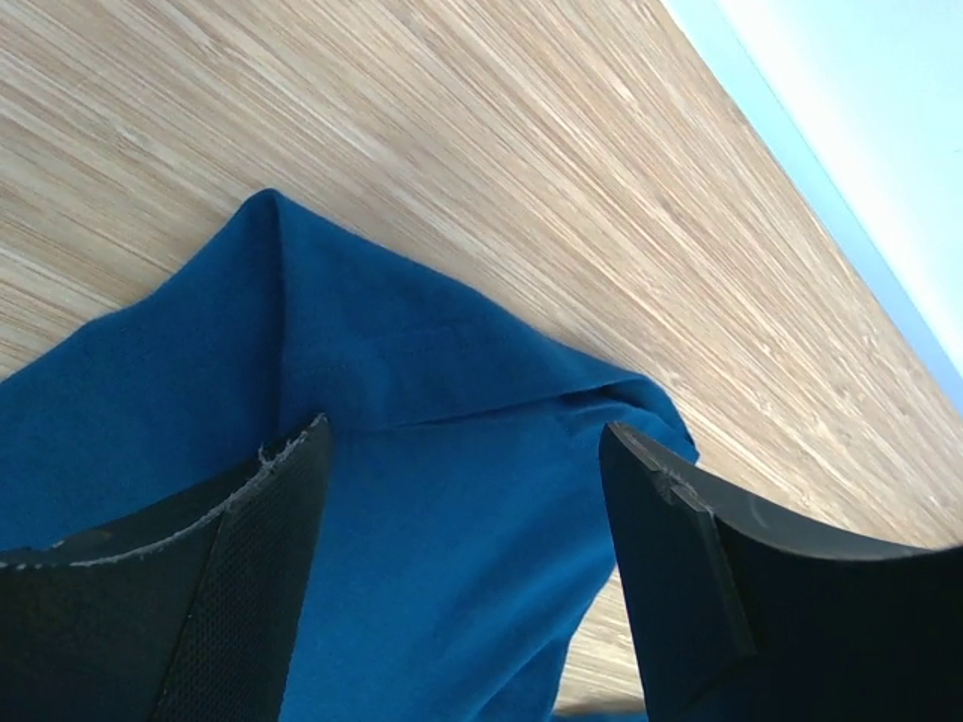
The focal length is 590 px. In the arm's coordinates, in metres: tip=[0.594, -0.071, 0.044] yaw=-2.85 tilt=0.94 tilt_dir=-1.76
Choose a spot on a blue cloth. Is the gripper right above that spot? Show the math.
Blue cloth: at (462, 563)
Spot straight below the gripper: (428, 423)
Gap right in the image ≈ 0.014 m
Gap up in the image ≈ -0.046 m
Image right, in the arm's axes = (cos(yaw), sin(yaw)) = (cos(-2.85), sin(-2.85)) = (-0.958, -0.287)
Image up, in the arm's axes = (-sin(yaw), cos(yaw)) = (0.287, -0.958)
Move = gap right · image right + gap up · image up = 0.014 · (-0.958, -0.287) + (-0.046) · (0.287, -0.958) = (-0.027, 0.040) m
Target = tip + move = (0.594, -0.071) + (-0.027, 0.040) = (0.567, -0.031) m
Distance to move = √((-0.027)² + 0.040²) = 0.048 m
Lined up (within 0.02 m)? 0.048 ≥ 0.02, so no
